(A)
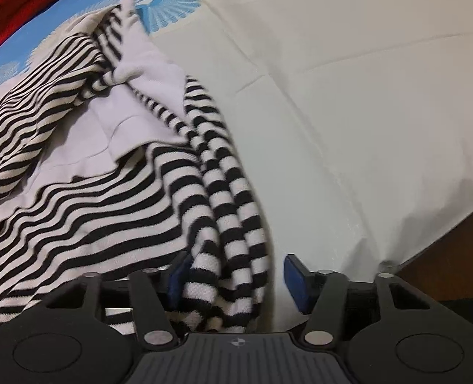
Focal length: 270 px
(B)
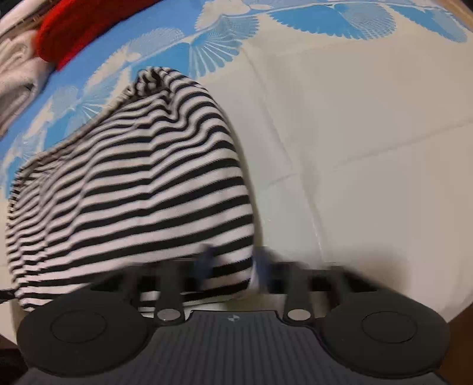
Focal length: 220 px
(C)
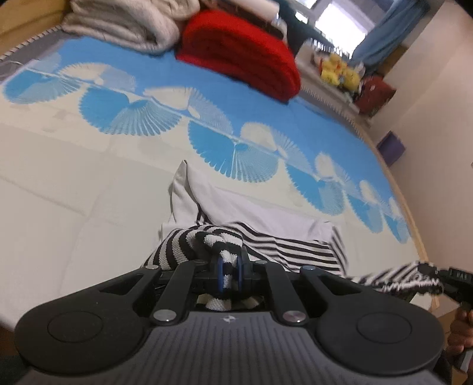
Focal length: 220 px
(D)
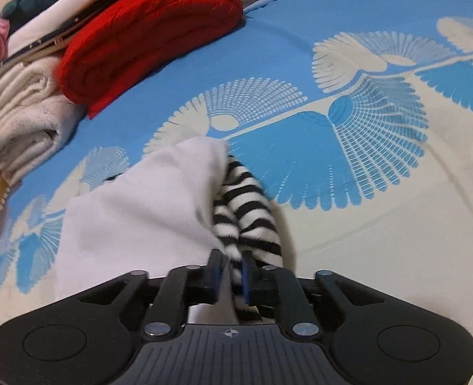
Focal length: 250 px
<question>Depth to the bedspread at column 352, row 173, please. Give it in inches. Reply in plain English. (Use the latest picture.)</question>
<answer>It's roughly 8.6 inches from the lens.</answer>
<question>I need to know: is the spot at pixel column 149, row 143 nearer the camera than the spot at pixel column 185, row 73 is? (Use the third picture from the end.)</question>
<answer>yes</answer>
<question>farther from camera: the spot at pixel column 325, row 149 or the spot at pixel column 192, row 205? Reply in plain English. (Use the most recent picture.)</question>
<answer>Looks like the spot at pixel column 325, row 149.</answer>
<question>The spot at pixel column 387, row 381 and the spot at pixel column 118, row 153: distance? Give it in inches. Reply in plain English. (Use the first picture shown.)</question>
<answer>Estimated: 8.1 inches.</answer>
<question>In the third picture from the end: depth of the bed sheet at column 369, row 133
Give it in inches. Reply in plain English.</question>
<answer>The bed sheet at column 369, row 133 sits about 7.1 inches away.</answer>
